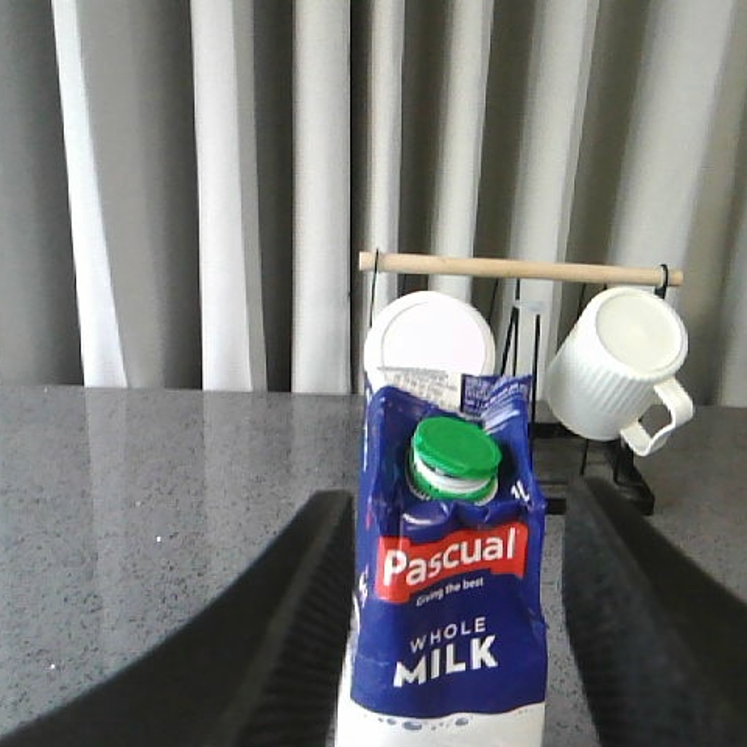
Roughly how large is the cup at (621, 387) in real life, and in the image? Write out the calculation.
Actual size ≈ 11.5 cm
Edges: (591, 437), (671, 309)
Size in the image = sqrt((671 - 591)^2 + (437 - 309)^2) = 151 px
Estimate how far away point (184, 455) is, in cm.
60.5
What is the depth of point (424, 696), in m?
0.24
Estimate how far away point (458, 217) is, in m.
0.69
